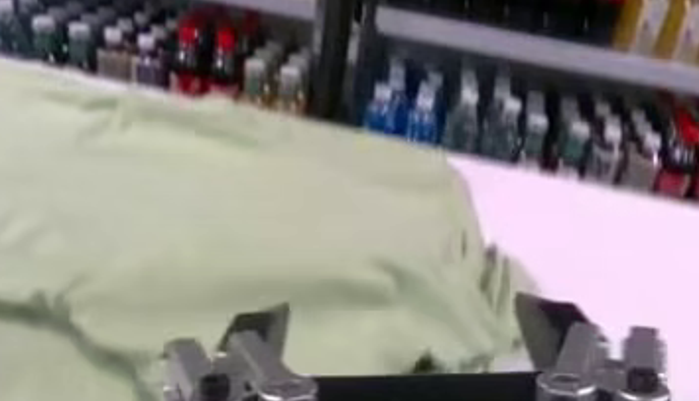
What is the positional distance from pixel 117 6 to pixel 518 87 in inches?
35.52

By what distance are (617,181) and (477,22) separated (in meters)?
0.414

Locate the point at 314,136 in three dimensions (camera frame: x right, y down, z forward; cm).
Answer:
(-2.6, -4.9, 49.6)

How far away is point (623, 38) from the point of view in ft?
3.736

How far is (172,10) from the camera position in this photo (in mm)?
1474

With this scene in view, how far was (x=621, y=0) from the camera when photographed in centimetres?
111.4

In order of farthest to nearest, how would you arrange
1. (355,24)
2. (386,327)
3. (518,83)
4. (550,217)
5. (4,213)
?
(518,83), (355,24), (550,217), (4,213), (386,327)

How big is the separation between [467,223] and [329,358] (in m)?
0.153

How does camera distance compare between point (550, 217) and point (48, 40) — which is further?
point (48, 40)

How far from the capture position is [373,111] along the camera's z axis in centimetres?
124.4

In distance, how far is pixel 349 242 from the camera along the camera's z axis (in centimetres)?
38.0

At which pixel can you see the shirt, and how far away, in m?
(50,213), 0.377 m

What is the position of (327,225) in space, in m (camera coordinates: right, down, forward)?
(-0.012, 0.015, 0.398)

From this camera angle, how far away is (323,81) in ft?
3.744

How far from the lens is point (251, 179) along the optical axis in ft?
1.422

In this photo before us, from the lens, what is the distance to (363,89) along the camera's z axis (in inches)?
48.63

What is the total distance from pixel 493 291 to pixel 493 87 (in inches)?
40.53
